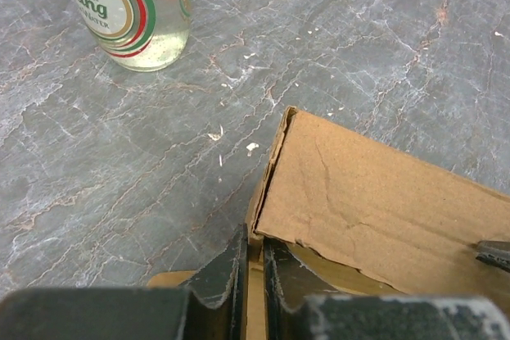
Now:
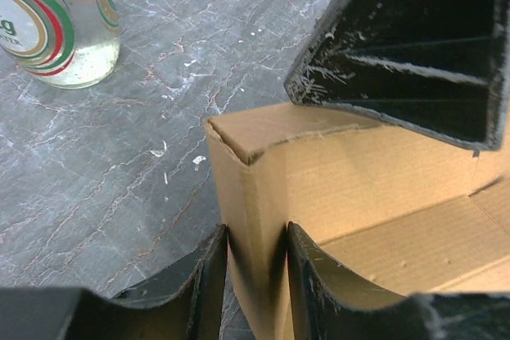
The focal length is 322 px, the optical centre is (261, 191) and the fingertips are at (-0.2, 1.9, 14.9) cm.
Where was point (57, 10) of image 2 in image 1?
out of view
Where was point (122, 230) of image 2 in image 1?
[178, 204]
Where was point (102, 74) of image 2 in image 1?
[170, 60]
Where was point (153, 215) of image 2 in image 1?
[207, 193]
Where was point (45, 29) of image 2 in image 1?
[132, 15]
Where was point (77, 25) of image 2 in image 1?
[159, 13]
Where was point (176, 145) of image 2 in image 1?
[232, 131]
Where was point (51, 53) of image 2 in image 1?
[133, 37]
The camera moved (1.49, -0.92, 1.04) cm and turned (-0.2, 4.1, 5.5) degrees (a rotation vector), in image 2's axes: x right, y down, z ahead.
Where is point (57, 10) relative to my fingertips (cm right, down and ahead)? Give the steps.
Same point in image 1: out of view, so can't triangulate
Depth ≈ 14.7 cm
Right of the camera ≈ -9.4 cm
Down from the camera ≈ -8.4 cm
From the fingertips = (right, down, depth) - fingertips = (-9.4, -8.4, 14.7) - (-0.2, 1.9, 14.9) = (-9.2, -10.3, -0.2) cm
Between the fingers? no
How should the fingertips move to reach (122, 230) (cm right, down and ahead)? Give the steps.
Same point in image 1: (178, 204)
Lens distortion: small
Corrected for the turn = (178, 204) rotated by (0.2, -4.1, -5.5) degrees = (155, 212)
Disparity in x = 155 - 122 = 33 px
Pixels from centre = 155 - 261 = -106 px
Depth = (focal length * move right - pixels from centre * move ahead) / disparity = (322 * 1.49 - (-106) * 1.04) / 33 = (479.78 - (-110.24)) / 33 = 590.02 / 33 = 17.9 cm
Right of the camera = (x - centre x) * depth / focal length = (122 - 261) * 17.9 / 322 = -7.7 cm
Down from the camera = (y - centre y) * depth / focal length = (230 - 191) * 17.9 / 322 = 2.2 cm
From the fingertips = (right, down, depth) - fingertips = (-7.7, 2.2, 17.9) - (-0.2, 1.9, 14.9) = (-7.5, 0.3, 3.0) cm
Between the fingers? no
